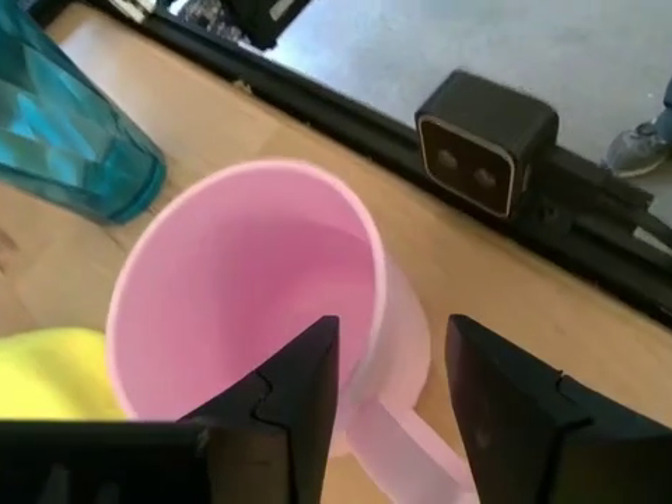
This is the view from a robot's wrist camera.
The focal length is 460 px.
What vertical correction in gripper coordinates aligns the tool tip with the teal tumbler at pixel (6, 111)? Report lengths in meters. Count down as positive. -0.048
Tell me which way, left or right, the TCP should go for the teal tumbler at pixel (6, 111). left
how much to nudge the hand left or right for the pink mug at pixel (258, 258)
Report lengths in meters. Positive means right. -0.047
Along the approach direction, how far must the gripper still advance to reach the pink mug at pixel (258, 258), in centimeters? 6.6
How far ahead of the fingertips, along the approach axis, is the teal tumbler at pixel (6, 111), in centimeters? 12.0
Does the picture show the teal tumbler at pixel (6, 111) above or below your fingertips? above
